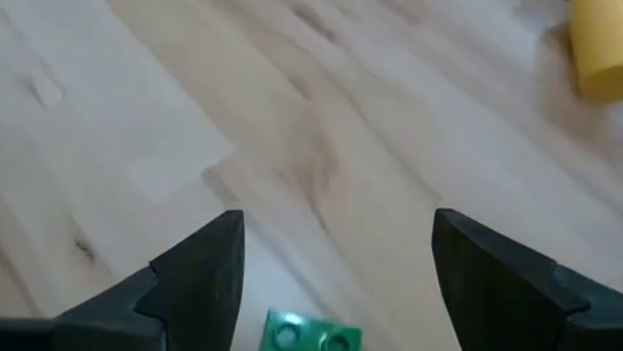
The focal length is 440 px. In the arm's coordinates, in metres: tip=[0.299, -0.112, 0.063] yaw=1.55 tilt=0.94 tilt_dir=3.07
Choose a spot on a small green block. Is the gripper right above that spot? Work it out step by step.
Small green block: pixel (310, 347)
Going straight down, the gripper lands at: (311, 300)
Error right in the image ≈ -0.003 m
Error up in the image ≈ -0.020 m
Image right, in the arm's axes = (cos(yaw), sin(yaw)) = (cos(1.55), sin(1.55)) = (0.021, 1.000)
Image up, in the arm's axes = (-sin(yaw), cos(yaw)) = (-1.000, 0.021)
Move = error right × image right + error up × image up = -0.003 × (0.021, 1.000) + (-0.020) × (-1.000, 0.021) = (0.020, -0.003) m
Goal = tip + move = (0.299, -0.112) + (0.020, -0.003) = (0.319, -0.115) m
Distance to move = √(0.020² + (-0.003)²) = 0.02022 m
Lined up (within 0.02 m)? 0.02022 ≥ 0.02, so no
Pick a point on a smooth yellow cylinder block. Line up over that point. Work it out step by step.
Smooth yellow cylinder block: pixel (606, 29)
Going straight down, the gripper lands at: (311, 300)
Error right in the image ≈ 0.150 m
Error up in the image ≈ 0.131 m
Image right, in the arm's axes = (cos(yaw), sin(yaw)) = (cos(1.55), sin(1.55)) = (0.021, 1.000)
Image up, in the arm's axes = (-sin(yaw), cos(yaw)) = (-1.000, 0.021)
Move = error right × image right + error up × image up = 0.150 × (0.021, 1.000) + 0.131 × (-1.000, 0.021) = (-0.128, 0.153) m
Goal = tip + move = (0.299, -0.112) + (-0.128, 0.153) = (0.171, 0.041) m
Distance to move = √((-0.128)² + 0.153²) = 0.199 m
Already lined up (within 0.02 m)? 0.199 ≥ 0.02, so no
